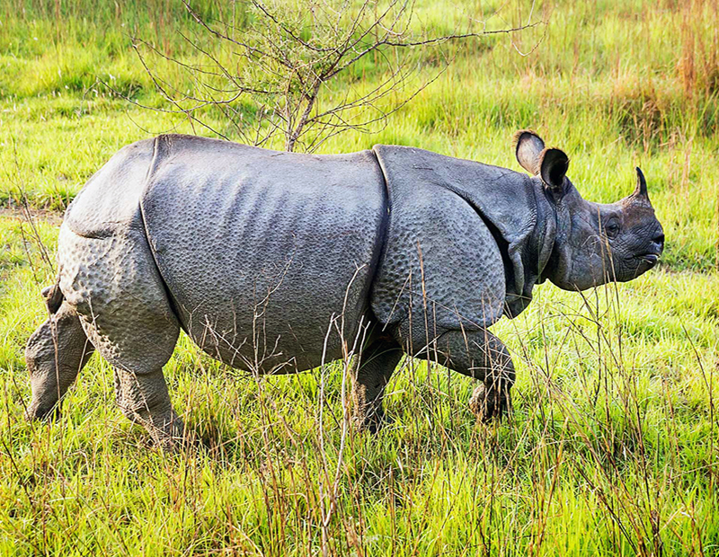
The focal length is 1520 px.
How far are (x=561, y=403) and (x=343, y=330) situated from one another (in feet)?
3.14

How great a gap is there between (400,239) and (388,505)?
107 cm

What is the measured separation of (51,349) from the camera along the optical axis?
22.6 feet

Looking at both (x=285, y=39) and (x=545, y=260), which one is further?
(x=285, y=39)

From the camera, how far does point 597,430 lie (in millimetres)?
7465

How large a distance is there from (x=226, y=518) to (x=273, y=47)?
4995 millimetres

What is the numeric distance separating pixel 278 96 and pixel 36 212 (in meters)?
2.15

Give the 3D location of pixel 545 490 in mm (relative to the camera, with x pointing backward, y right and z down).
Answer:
(-6293, 767, 875)

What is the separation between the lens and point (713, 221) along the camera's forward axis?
1255 cm

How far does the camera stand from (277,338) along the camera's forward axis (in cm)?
611

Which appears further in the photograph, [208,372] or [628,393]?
[208,372]

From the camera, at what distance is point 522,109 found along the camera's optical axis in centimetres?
1559

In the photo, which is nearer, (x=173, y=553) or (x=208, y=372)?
(x=173, y=553)

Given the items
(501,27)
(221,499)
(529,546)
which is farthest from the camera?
(501,27)

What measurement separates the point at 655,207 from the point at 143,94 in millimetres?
5963

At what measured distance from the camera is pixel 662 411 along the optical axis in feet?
26.0

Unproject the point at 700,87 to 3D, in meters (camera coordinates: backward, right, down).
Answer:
(-15.47, 3.47, -1.94)

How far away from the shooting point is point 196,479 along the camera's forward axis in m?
5.85

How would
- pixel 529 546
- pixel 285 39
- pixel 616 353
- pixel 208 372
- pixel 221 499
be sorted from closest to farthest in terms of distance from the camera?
pixel 529 546, pixel 221 499, pixel 208 372, pixel 616 353, pixel 285 39

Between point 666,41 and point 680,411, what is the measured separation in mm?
9839

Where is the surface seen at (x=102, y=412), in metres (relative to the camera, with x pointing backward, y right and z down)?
(-7.46, -1.26, 0.66)

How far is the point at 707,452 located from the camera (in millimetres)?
7129

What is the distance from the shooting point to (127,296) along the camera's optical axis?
5777 mm
